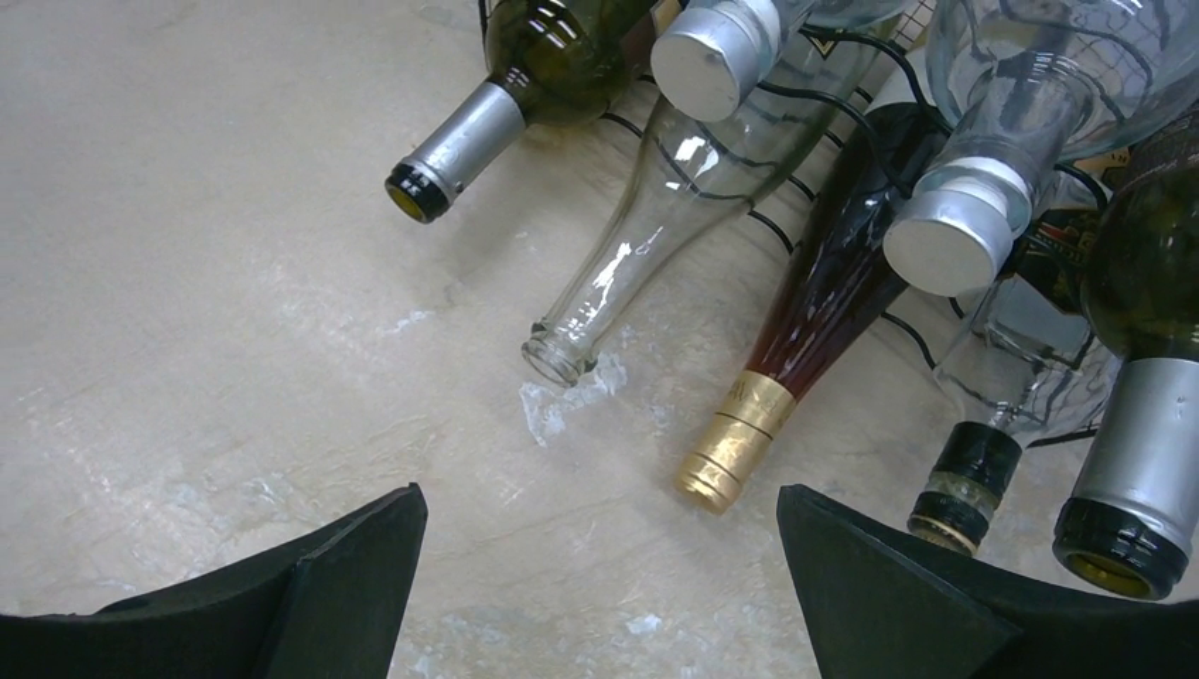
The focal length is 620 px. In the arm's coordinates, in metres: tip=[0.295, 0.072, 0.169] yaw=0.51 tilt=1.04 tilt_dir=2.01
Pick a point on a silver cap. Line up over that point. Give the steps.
Silver cap: at (946, 241)
Going straight down, the gripper lands at: (558, 518)
Gap right in the image ≈ 0.101 m
Gap up in the image ≈ 0.073 m
Image right, in the arm's axes = (cos(yaw), sin(yaw)) = (cos(0.51), sin(0.51)) = (0.873, 0.488)
Image up, in the arm's axes = (-sin(yaw), cos(yaw)) = (-0.488, 0.873)
Move = gap right × image right + gap up × image up = 0.101 × (0.873, 0.488) + 0.073 × (-0.488, 0.873) = (0.053, 0.113) m
Target = tip + move = (0.295, 0.072) + (0.053, 0.113) = (0.348, 0.185) m
Length of the move = √(0.053² + 0.113²) = 0.125 m
Lined up before moving (within 0.02 m)? 0.125 ≥ 0.02, so no
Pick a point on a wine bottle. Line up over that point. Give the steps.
Wine bottle: at (839, 289)
Going straight down, the gripper lands at: (558, 518)
Gap right in the image ≈ 0.126 m
Gap up in the image ≈ 0.102 m
Image right, in the arm's axes = (cos(yaw), sin(yaw)) = (cos(0.51), sin(0.51)) = (0.873, 0.488)
Image up, in the arm's axes = (-sin(yaw), cos(yaw)) = (-0.488, 0.873)
Move = gap right × image right + gap up × image up = 0.126 × (0.873, 0.488) + 0.102 × (-0.488, 0.873) = (0.060, 0.151) m
Target = tip + move = (0.295, 0.072) + (0.060, 0.151) = (0.355, 0.223) m
Length of the move = √(0.060² + 0.151²) = 0.162 m
Lined up before moving (within 0.02 m)? 0.162 ≥ 0.02, so no
